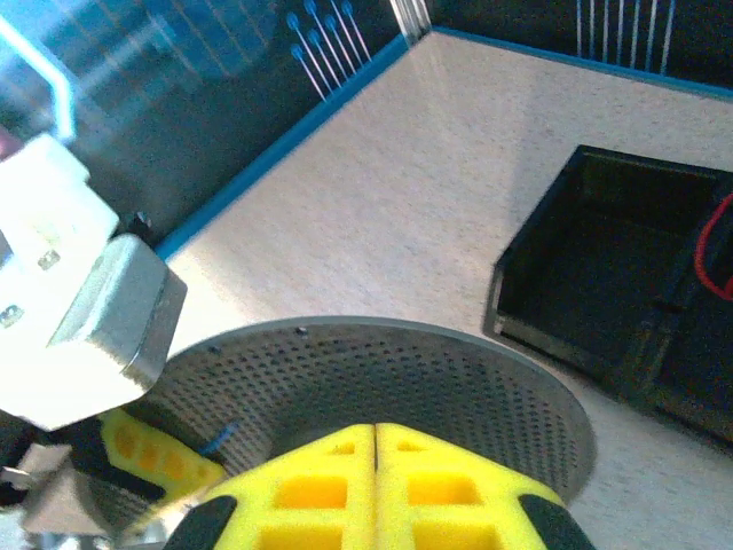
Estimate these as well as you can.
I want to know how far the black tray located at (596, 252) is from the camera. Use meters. 0.413 meters
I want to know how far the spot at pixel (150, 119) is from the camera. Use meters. 0.637 meters
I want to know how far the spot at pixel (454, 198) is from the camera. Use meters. 0.525 meters
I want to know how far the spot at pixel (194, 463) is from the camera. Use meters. 0.180 meters
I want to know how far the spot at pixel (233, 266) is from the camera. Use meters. 0.626 meters
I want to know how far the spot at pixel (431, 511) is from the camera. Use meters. 0.060 meters
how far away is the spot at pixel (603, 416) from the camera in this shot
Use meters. 0.343 meters
